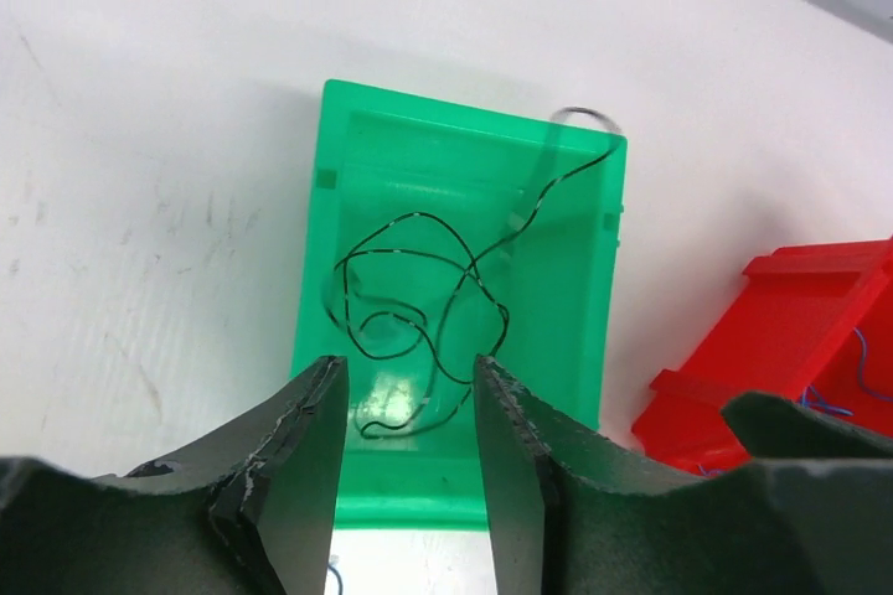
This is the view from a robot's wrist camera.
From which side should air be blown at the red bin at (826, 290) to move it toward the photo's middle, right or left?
Right

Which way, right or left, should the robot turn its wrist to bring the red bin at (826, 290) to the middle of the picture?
Right

